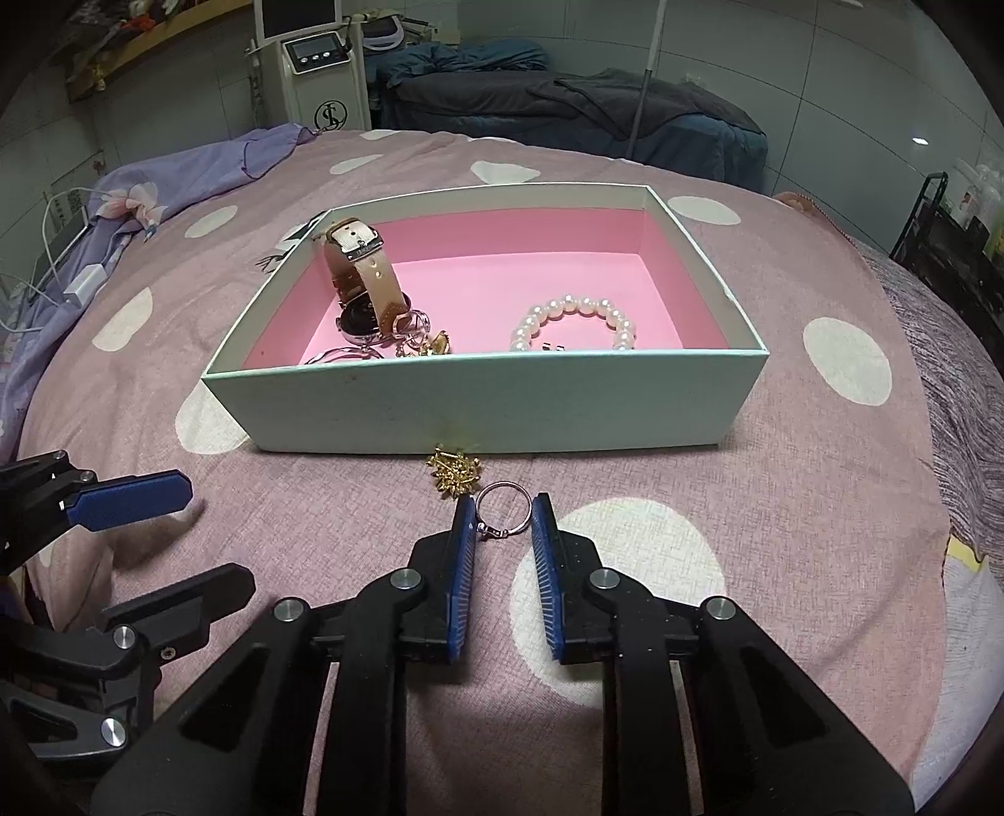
Hey, quick one: is the gold brooch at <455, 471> or the box at <475, 256> the smaller object in real life?
Options: the gold brooch | the box
Answer: the gold brooch
Would getting the box at <475, 256> to the purple cloth at <214, 177> involve moving it closer to the camera or farther from the camera?
Options: farther | closer
Answer: farther
versus the gold brooch, is the box at <475, 256> farther or closer in camera depth?
Options: farther | closer
Answer: farther
which way does the gold brooch need to move to get to the purple cloth at <214, 177>? left or right?
Options: left | right
Answer: left
Which way across the photo must the purple cloth at <214, 177> be dragged so that it reaches the box at <475, 256>? Answer right or left.
Options: right | left
Answer: right
To reach the gold brooch, which vertical direction in the picture must the box at <475, 256> travel?
Options: down | up
Answer: down
is the gold brooch down or up from the purple cloth at <214, 177> in the photo? one word answer
Options: up | down
Answer: down
